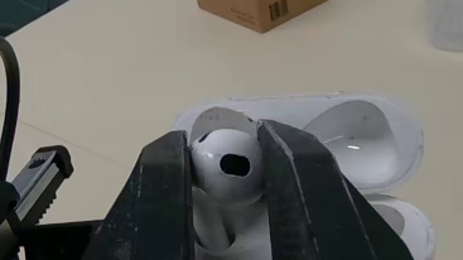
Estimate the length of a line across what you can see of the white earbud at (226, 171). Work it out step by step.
Physical size ~ 1.5 cm
Edges: (226, 129), (226, 205)
Size in the image = 205 - 129 = 76 px
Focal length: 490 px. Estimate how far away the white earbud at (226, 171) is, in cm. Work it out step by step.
Distance from the camera = focal length * physical size / size in the image = 490 * 1.5 / 76 = 9.7 cm
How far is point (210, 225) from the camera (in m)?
0.095
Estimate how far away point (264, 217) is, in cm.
9.5
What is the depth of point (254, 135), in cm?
9.8
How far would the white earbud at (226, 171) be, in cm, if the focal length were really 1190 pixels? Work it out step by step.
Distance from the camera = focal length * physical size / size in the image = 1190 * 1.5 / 76 = 23.5 cm
